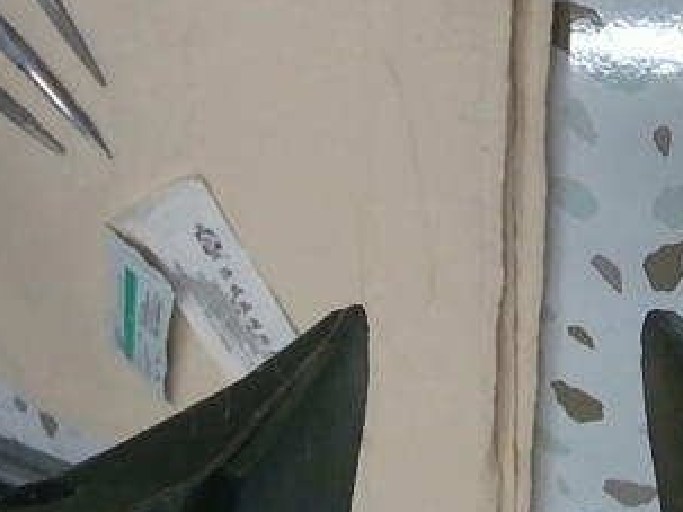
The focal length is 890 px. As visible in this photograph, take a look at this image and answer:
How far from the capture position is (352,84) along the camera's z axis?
0.273 metres

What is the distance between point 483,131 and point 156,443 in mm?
173

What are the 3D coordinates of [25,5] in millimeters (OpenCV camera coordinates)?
(-118, -96, 361)

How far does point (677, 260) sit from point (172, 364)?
10.31 inches

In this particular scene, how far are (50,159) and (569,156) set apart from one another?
249mm

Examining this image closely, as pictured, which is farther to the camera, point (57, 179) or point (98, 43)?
point (57, 179)

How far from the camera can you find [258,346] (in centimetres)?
37.3

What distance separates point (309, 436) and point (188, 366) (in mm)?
321

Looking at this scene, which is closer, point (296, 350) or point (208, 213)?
point (296, 350)

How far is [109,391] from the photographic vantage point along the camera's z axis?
0.491m

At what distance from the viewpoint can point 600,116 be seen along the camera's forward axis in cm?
22.9

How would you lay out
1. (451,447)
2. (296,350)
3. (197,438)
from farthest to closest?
(451,447) → (296,350) → (197,438)

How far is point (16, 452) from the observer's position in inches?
25.13

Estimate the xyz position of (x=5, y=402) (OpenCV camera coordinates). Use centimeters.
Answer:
(-20.4, 9.0, 60.1)

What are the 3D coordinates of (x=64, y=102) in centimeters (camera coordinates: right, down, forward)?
(-10.8, -6.2, 37.6)

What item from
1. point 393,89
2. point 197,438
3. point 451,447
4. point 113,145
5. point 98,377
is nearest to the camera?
point 197,438

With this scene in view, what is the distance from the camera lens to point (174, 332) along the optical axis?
0.412m

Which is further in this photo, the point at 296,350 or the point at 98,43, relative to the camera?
the point at 98,43

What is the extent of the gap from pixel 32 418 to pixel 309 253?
326 millimetres

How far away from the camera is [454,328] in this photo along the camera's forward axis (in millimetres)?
300

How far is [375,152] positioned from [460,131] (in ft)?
0.120

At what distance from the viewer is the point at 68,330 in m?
0.482

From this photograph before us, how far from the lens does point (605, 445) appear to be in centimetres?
29.0
